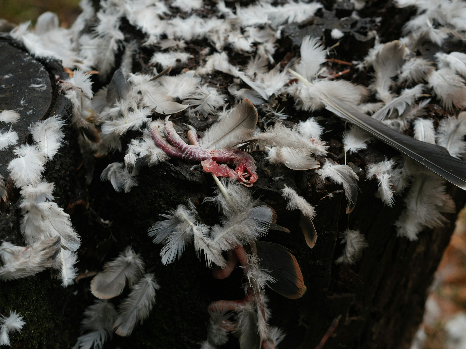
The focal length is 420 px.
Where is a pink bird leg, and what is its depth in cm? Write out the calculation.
Position in the image: (207, 155)
Edge pixels: (150, 132), (257, 177)
Span in pixels = sqrt((257 - 150)^2 + (177 - 132)^2) = 116 px
Real span ≈ 6.0 cm
Distance = focal length * real span / span in pixels = 420 * 6.0 / 116 = 21.7 cm
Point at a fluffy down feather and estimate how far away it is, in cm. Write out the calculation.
Position in the image: (342, 179)
Edge pixels: (326, 159), (355, 204)
Span in pixels = sqrt((355 - 326)^2 + (204 - 159)^2) = 54 px
Real span ≈ 2.8 cm
Distance = focal length * real span / span in pixels = 420 * 2.8 / 54 = 21.8 cm
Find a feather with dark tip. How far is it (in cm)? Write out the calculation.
Position in the image: (281, 269)
Edge pixels: (263, 241), (299, 297)
Span in pixels = sqrt((299 - 263)^2 + (297 - 241)^2) = 67 px
Real span ≈ 3.5 cm
Distance = focal length * real span / span in pixels = 420 * 3.5 / 67 = 21.9 cm
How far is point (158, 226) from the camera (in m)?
0.220
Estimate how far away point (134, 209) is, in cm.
23.1
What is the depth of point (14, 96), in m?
0.238
